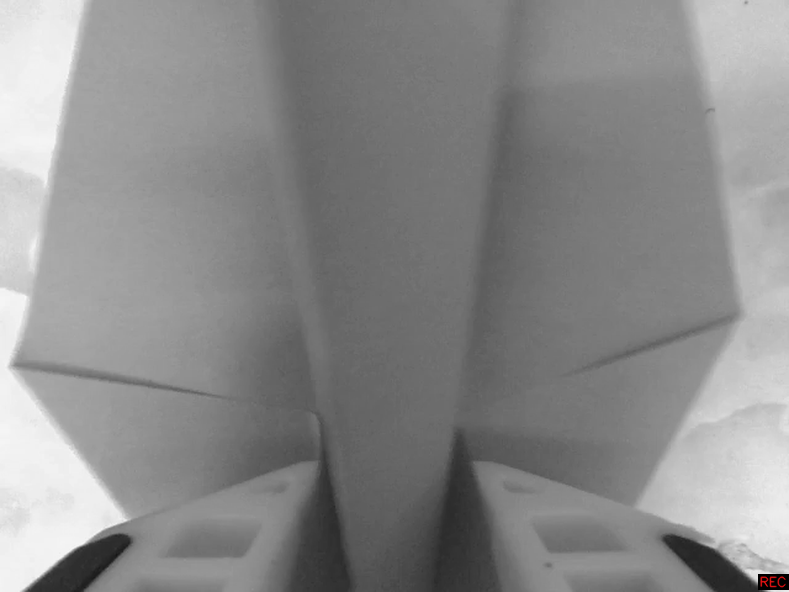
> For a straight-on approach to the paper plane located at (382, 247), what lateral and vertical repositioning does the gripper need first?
Left 3 mm; up 46 mm
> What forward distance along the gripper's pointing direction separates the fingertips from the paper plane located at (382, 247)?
6 mm
